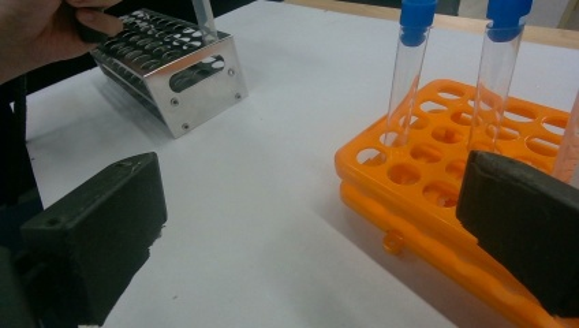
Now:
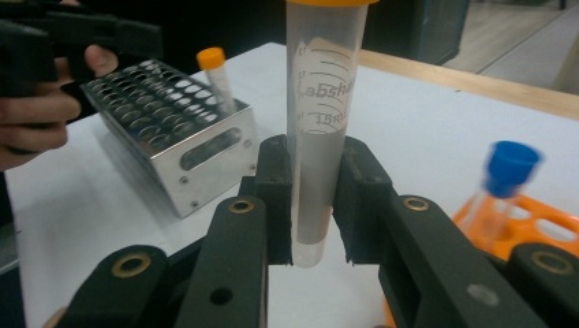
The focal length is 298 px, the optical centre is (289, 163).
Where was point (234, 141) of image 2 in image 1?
[218, 69]
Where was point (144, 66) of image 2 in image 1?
[135, 14]
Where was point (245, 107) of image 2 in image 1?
[226, 36]
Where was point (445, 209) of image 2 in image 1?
hidden
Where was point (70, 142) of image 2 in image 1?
[72, 91]
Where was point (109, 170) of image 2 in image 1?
[110, 109]
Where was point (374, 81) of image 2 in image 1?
[355, 24]
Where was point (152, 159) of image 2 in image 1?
[143, 78]
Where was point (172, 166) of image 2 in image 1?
[163, 86]
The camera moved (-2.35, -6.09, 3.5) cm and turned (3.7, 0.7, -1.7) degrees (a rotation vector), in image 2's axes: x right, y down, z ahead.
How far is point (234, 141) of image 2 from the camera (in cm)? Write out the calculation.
Same point in image 1: (218, 69)
Lens distortion: small
Without the rotation = (218, 69) rotated by (-3.7, -0.7, 1.7) degrees = (218, 87)
Parallax in y = 87 - 141 = -54 px
Pixels from centre = 87 - 163 = -76 px
Depth = (focal length * move down - pixels from centre * move ahead) / parallax = (298 * (-6.09) - (-76) * 3.5) / (-54) = (-1814.82 - (-266)) / (-54) = -1548.82 / (-54) = 28.7 cm
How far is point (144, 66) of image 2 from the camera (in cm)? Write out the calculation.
Same point in image 1: (135, 14)
Lens distortion: small
Without the rotation = (135, 14) rotated by (-3.7, -0.7, 1.7) degrees = (139, 32)
Parallax in y = 32 - 66 = -34 px
Pixels from centre = 32 - 163 = -131 px
Depth = (focal length * move down - pixels from centre * move ahead) / parallax = (298 * (-6.09) - (-131) * 3.5) / (-34) = (-1814.82 - (-458.5)) / (-34) = -1356.32 / (-34) = 39.9 cm
